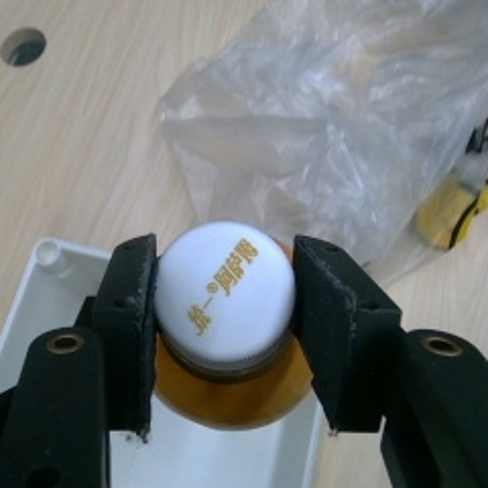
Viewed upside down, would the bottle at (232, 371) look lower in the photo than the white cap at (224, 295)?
No

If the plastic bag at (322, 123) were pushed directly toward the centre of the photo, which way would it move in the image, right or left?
Left

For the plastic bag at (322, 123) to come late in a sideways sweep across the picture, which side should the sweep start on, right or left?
Left

